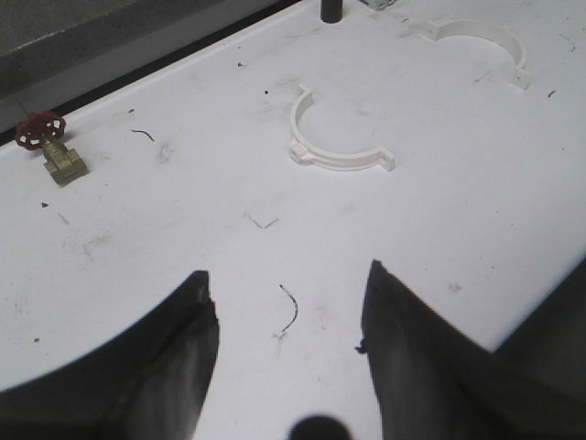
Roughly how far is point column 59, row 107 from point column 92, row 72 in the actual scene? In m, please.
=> ~0.056 meters
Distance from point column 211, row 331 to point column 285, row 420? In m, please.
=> ~0.250 meters
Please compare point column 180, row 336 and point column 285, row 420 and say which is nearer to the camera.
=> point column 180, row 336
